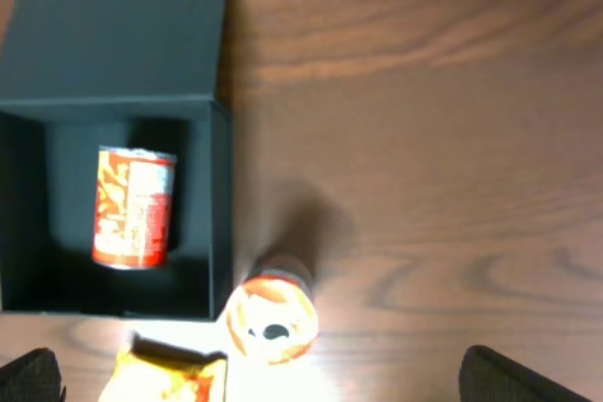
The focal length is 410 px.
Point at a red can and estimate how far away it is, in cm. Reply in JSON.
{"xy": [135, 171], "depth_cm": 34.4}
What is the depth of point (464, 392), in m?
0.094
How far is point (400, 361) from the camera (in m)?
0.405
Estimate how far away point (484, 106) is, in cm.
37.1
